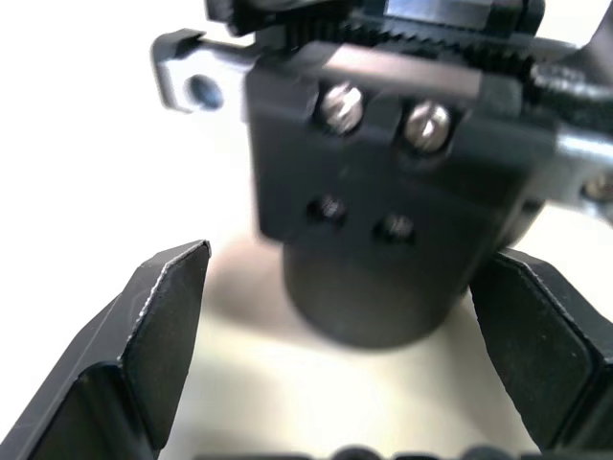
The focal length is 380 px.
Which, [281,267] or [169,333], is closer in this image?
[169,333]

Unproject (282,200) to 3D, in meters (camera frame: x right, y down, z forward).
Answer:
(-0.004, -0.005, 0.061)

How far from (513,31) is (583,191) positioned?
33 mm

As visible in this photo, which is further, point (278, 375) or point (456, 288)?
point (278, 375)

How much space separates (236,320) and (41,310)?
0.049 m

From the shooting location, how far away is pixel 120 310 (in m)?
0.064

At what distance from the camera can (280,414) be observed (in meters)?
0.080

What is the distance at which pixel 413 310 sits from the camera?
0.254 feet

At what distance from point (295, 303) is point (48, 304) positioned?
63 millimetres

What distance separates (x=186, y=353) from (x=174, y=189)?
2.37 inches

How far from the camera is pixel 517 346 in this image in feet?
0.243

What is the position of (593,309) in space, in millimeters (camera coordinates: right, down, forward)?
(48, 13, 63)

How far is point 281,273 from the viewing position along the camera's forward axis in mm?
103

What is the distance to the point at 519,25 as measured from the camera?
0.068m

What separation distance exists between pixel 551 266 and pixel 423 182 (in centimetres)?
3.9

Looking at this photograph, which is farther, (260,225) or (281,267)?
(281,267)

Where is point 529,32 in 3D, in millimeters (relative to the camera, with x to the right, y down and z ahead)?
(41, -36, 69)

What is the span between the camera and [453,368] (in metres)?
0.086

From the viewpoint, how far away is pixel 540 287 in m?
0.068

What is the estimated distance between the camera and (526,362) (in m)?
0.072

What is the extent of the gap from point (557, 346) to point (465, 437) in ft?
0.089
